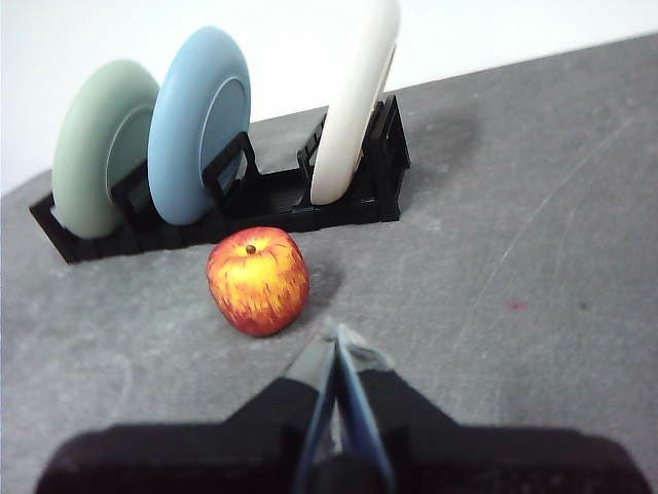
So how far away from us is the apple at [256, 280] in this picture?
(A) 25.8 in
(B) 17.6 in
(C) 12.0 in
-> (C) 12.0 in
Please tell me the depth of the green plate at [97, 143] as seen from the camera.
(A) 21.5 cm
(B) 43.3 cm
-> (B) 43.3 cm
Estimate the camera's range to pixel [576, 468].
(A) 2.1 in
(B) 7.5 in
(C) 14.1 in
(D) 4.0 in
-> (A) 2.1 in
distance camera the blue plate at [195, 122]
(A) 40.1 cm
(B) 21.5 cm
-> (A) 40.1 cm
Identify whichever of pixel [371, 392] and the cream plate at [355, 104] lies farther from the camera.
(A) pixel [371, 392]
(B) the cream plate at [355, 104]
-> (B) the cream plate at [355, 104]
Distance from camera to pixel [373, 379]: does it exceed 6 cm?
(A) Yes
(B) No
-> (A) Yes
